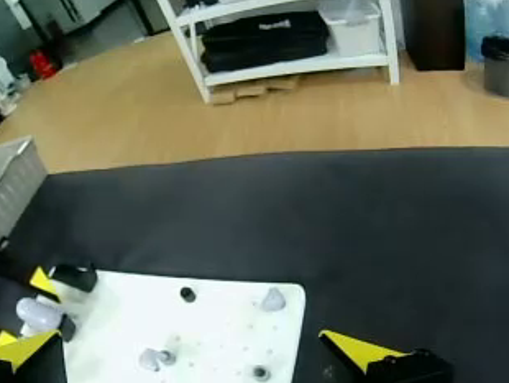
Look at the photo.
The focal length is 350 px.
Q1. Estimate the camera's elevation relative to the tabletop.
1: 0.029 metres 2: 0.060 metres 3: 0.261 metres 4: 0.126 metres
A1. 3

